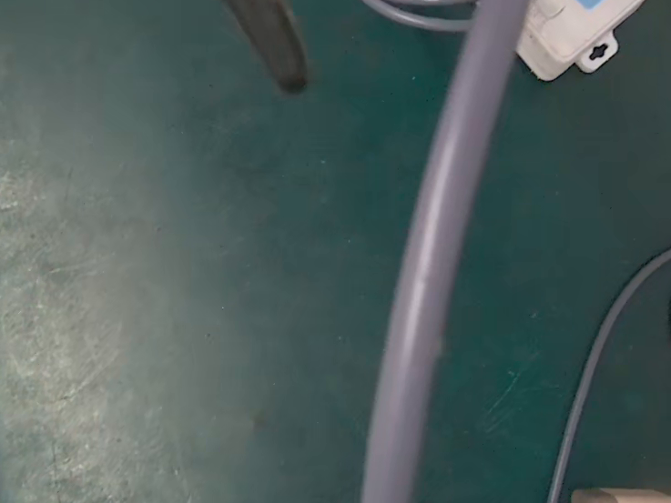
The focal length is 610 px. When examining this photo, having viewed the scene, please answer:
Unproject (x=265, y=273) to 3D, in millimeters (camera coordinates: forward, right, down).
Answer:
(331, -36, 9)

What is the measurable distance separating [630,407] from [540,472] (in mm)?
60

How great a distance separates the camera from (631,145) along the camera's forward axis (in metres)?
0.357

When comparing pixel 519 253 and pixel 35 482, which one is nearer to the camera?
pixel 35 482

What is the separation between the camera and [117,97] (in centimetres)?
34.2

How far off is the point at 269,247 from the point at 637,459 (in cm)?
22.1

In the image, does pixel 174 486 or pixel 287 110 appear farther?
pixel 287 110

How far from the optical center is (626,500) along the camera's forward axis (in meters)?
0.294

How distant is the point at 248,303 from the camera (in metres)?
0.328

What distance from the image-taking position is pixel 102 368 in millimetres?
319

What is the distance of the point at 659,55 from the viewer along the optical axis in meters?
0.368

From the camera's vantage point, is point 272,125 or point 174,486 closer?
point 174,486

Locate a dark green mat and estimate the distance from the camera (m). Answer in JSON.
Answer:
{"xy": [125, 282], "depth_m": 0.326}

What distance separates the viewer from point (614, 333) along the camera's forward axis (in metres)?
0.338

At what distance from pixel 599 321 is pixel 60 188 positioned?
0.301m

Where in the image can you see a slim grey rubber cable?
[411, 273]

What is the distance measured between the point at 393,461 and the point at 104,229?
286 millimetres

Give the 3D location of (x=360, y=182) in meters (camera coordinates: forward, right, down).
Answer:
(0.343, 0.015, -0.038)

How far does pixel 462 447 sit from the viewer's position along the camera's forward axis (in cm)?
32.3
